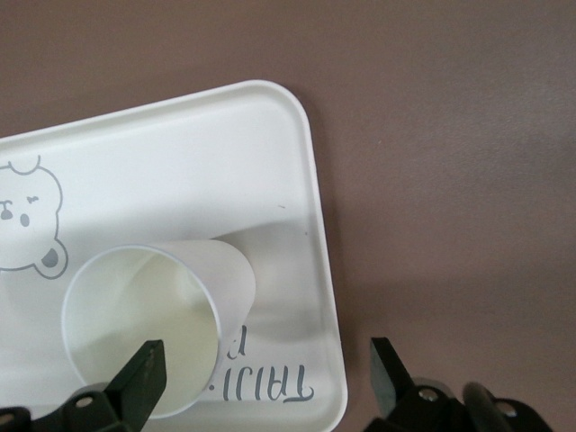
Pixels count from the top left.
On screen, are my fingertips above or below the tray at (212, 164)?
below
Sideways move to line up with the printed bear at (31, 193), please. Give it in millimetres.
178mm left
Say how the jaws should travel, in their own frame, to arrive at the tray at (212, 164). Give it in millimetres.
38mm left, 86mm up and 70mm forward
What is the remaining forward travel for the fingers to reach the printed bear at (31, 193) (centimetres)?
approximately 9.9cm
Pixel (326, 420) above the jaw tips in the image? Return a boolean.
false
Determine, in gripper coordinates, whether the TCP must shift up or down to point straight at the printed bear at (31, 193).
up
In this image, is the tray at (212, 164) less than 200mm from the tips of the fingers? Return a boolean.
true
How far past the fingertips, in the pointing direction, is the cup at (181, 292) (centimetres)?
approximately 6.7cm
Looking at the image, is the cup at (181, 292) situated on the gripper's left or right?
left
